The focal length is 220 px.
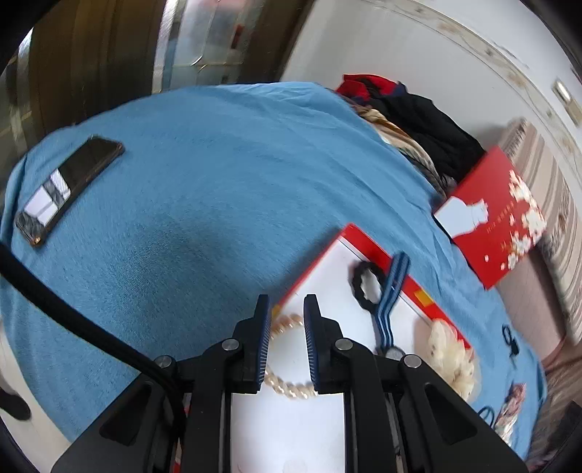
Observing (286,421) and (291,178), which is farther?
(291,178)

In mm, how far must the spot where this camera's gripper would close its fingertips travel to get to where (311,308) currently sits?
27

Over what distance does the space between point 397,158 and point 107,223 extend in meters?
0.53

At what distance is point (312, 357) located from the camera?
0.257 ft

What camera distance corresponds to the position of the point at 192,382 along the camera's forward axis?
0.06 metres

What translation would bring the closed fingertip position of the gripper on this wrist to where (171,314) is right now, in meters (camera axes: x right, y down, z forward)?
(-0.087, 0.017, 0.012)

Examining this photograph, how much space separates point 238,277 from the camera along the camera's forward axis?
18.0 centimetres

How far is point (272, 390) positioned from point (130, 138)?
0.33m

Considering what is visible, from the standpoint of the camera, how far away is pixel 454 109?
51.4cm

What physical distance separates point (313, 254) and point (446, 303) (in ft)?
0.75

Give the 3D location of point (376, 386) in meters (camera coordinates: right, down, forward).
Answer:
(0.026, 0.043, 0.054)

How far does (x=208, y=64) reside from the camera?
0.58 metres

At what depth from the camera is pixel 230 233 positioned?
7.88 inches

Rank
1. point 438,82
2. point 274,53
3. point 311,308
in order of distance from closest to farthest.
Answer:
point 311,308
point 438,82
point 274,53

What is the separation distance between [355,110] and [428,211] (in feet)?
1.01

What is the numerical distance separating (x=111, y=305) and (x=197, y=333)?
74mm

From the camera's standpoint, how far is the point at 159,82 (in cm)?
50.1

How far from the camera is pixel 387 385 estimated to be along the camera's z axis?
6.0 cm

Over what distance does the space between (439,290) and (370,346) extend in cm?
17.4

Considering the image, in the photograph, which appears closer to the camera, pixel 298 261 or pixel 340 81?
pixel 298 261

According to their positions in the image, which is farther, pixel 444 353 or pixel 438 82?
pixel 438 82

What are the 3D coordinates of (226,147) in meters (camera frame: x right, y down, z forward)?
(-0.083, -0.125, 0.266)

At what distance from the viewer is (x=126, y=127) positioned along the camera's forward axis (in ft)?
0.75

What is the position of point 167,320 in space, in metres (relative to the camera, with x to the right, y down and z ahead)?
(-0.089, 0.056, 0.139)

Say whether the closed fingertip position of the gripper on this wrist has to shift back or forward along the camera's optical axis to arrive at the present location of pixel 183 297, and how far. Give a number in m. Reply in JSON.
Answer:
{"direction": "forward", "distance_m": 0.023}

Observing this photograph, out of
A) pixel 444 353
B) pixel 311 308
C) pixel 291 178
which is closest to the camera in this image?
pixel 311 308

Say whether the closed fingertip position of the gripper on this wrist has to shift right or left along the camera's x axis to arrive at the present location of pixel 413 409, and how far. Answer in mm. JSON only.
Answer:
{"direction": "right", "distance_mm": 36}
